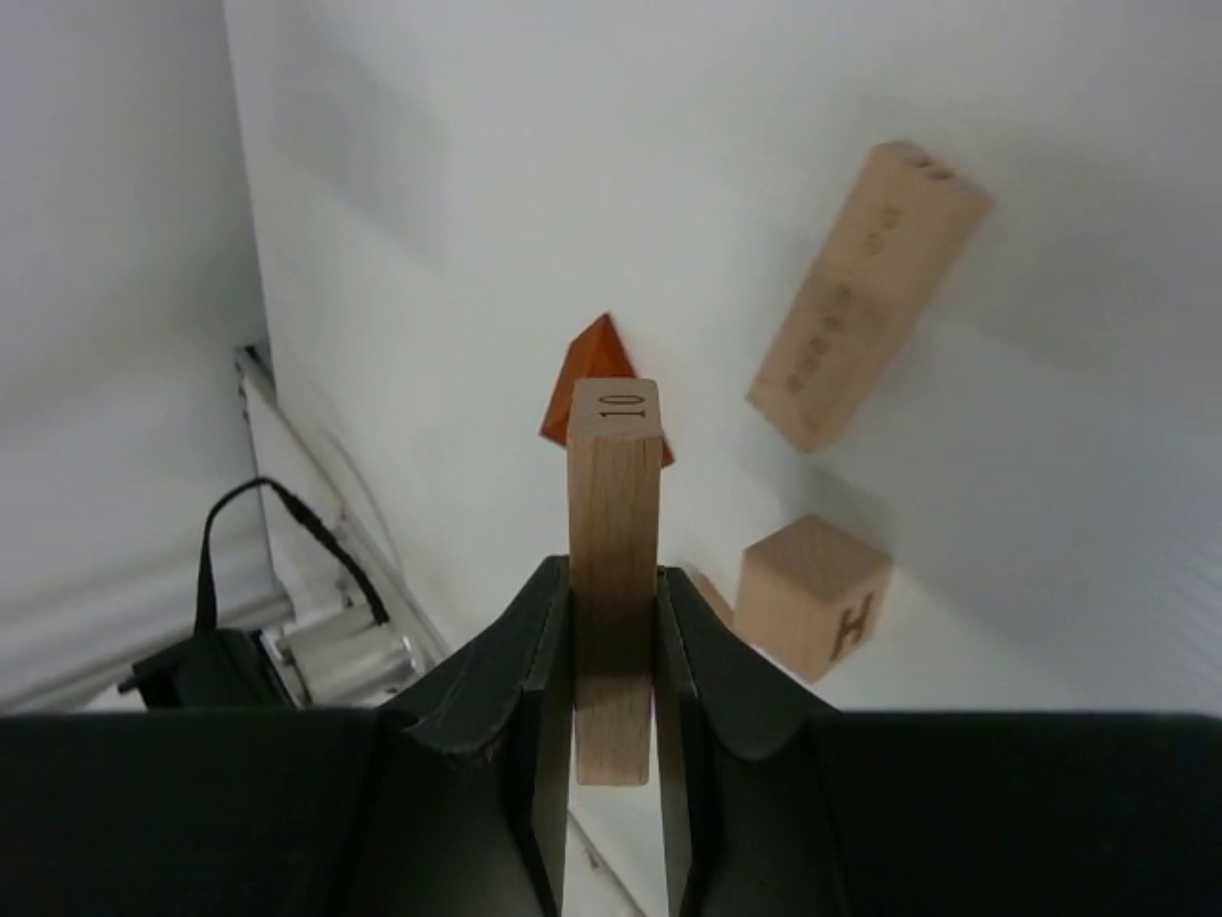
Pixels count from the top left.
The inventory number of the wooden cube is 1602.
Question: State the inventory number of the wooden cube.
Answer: 1602

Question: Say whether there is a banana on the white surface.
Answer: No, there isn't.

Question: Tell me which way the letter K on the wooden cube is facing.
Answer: The letter on the wooden cube is an H, not a K.

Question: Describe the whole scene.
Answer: Black gripper jaws hold a narrow wooden block upright above a white surface. Below it are an orange angular piece, a wooden cube and another long wooden block with dark markings. Off to the left, a black cable and some pale, tube-like equipment are visible.

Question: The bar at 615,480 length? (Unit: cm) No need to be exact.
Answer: 7

